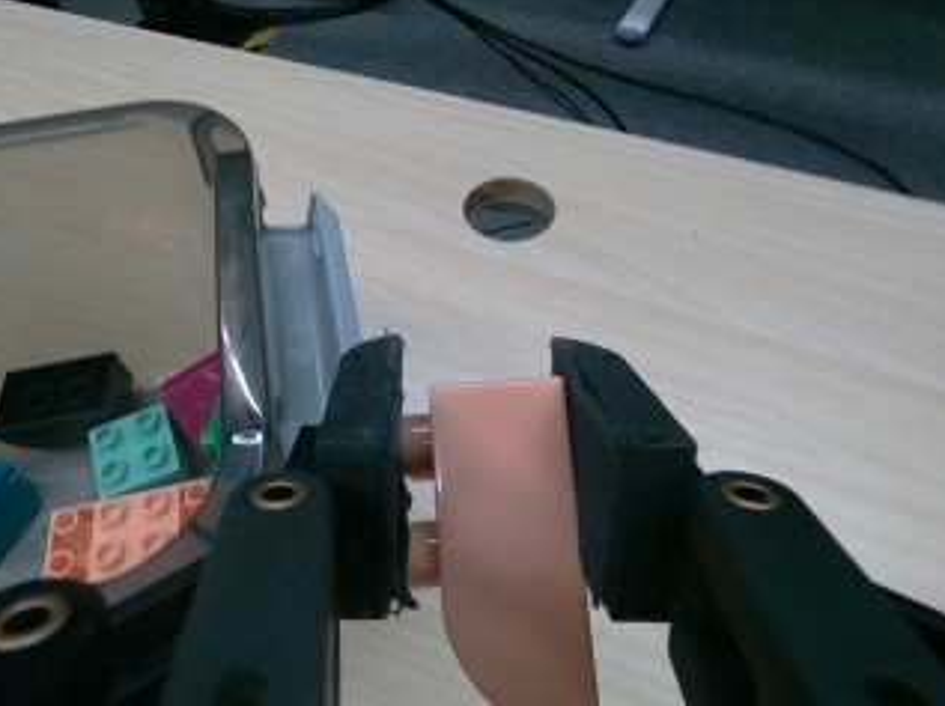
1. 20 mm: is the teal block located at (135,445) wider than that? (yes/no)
yes
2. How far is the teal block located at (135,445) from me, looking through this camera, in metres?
The depth is 0.253 m.
